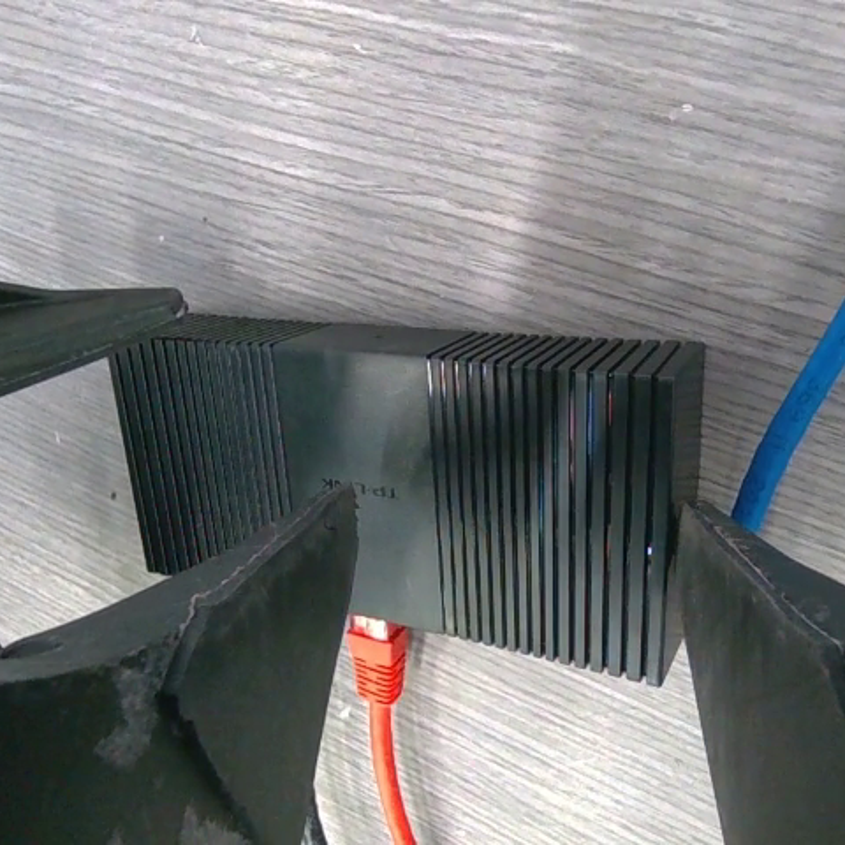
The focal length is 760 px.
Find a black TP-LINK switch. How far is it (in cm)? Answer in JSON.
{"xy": [509, 440], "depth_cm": 15.0}
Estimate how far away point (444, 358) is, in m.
0.151
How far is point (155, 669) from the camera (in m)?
0.072
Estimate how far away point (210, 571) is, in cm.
10.1
